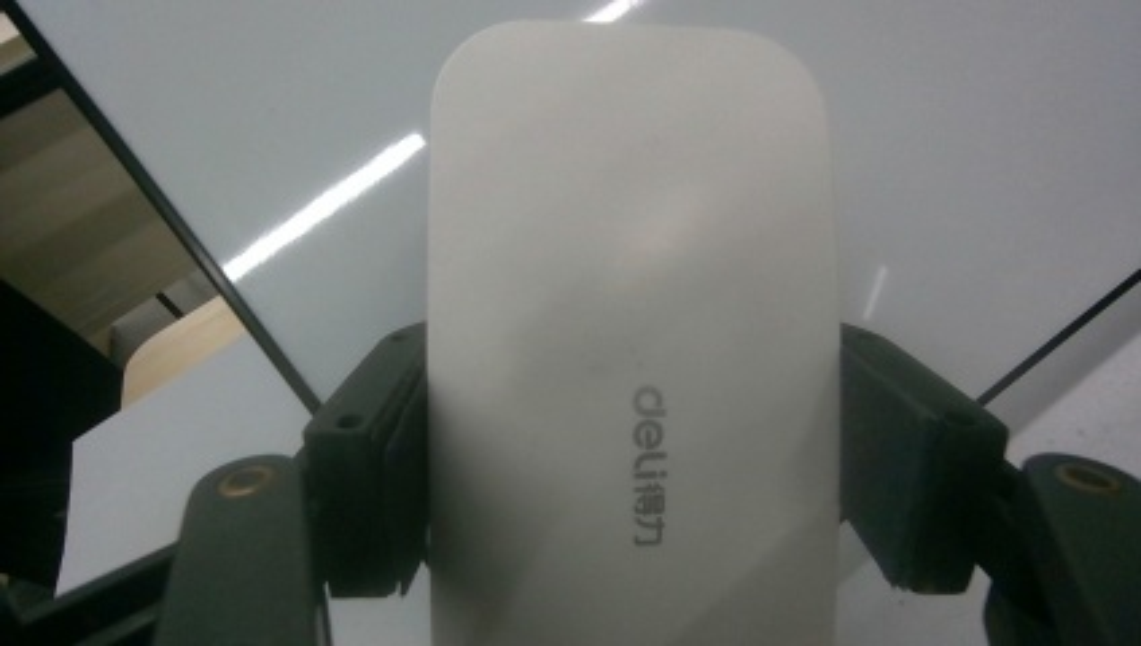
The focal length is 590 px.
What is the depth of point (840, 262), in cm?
15.2
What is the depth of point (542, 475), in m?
0.079
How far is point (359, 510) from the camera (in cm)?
6.8
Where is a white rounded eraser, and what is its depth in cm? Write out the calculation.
Location: (633, 335)
Edges: (429, 333), (838, 333)
Size in the image = 838 - 429 = 409 px
Actual size: about 5.8 cm
Depth = focal length * actual size / size in the image = 590 * 5.8 / 409 = 8.4 cm
